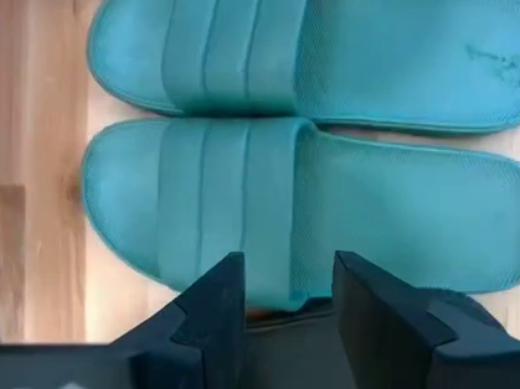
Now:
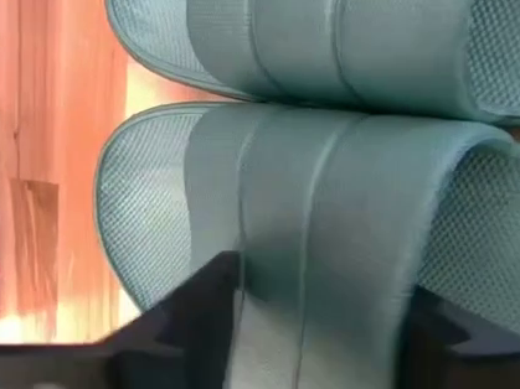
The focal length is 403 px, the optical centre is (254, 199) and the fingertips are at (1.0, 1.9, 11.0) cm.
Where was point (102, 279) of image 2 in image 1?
[69, 257]
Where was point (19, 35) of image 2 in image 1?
out of view
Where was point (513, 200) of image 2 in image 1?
[321, 159]
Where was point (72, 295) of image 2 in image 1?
[40, 273]
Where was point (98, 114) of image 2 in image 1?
[63, 131]
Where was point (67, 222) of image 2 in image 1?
[33, 215]
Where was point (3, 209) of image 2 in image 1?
out of view
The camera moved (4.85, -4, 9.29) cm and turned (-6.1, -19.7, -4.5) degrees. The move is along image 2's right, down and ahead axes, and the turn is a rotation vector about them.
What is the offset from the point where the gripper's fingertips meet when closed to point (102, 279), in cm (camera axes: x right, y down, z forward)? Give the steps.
Match in image 1: (69, 257)
Lens distortion: small
With the camera's turn undone = (69, 257) rotated by (6.1, 19.7, 4.5) degrees = (218, 202)
Disparity in x = 218 - 102 = 116 px
Pixels from centre = 218 - 254 = -36 px
Depth = (focal length · move right - pixels from centre · move ahead) / disparity = (403 · 4.85 - (-36) · 9.29) / 116 = (1954.55 - (-334.44)) / 116 = 2288.99 / 116 = 19.7 cm
Right of the camera = (x - centre x) · depth / focal length = (102 - 254) · 19.7 / 403 = -7.4 cm
Down from the camera = (y - centre y) · depth / focal length = (279 - 199) · 19.7 / 403 = 3.9 cm
Offset = (right, down, depth) - fingertips = (-7.4, 3.9, 19.7) - (1.0, 1.9, 11.0) = (-8.4, 2.0, 8.7) cm
Would closing now pinch that exact spot? no
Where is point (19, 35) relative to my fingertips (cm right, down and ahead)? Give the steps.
Match in image 1: out of view, so can't triangulate
Depth by eye ≈ 21.2 cm
Right of the camera ≈ -12.6 cm
Down from the camera ≈ -8.8 cm
Offset = (right, down, depth) - fingertips = (-12.6, -8.8, 21.2) - (1.0, 1.9, 11.0) = (-13.6, -10.7, 10.2) cm
Would closing now pinch that exact spot? no
